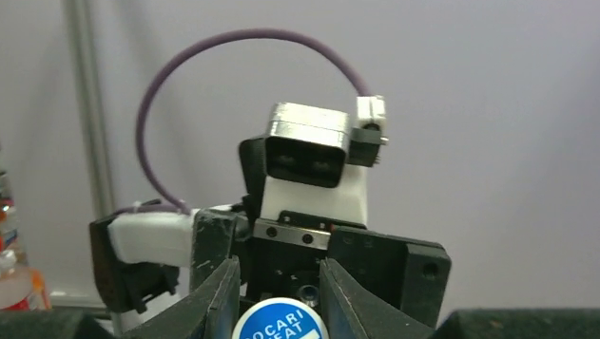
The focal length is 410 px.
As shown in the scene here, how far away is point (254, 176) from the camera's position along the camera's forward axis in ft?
1.046

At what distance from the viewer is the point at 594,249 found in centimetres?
74.0

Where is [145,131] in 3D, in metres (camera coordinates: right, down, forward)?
(-0.277, -0.068, 0.732)

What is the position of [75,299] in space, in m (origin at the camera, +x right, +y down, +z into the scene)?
(-0.558, 0.324, 1.004)

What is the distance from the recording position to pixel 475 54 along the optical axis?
64.4 centimetres

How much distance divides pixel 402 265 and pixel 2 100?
0.982 metres

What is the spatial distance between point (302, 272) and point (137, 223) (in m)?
0.292

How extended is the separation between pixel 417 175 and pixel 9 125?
34.47 inches

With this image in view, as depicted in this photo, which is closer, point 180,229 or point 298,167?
point 298,167

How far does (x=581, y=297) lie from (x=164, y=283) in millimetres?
742

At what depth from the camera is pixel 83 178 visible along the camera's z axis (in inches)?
35.28

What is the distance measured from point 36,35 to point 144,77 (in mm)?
304

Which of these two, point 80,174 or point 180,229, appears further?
point 80,174

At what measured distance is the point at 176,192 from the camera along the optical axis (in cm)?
76.8

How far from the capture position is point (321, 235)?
0.230 meters

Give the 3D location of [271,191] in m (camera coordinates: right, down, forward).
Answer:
(-0.016, 0.012, 0.234)

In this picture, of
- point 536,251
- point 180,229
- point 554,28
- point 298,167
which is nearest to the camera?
point 298,167

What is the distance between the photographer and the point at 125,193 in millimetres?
777

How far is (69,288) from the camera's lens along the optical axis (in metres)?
1.005

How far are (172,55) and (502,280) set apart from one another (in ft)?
2.353

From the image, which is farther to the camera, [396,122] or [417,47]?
[396,122]

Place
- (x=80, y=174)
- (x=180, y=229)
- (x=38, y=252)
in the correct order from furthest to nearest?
(x=38, y=252) > (x=80, y=174) > (x=180, y=229)

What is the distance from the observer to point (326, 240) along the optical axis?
0.757 ft
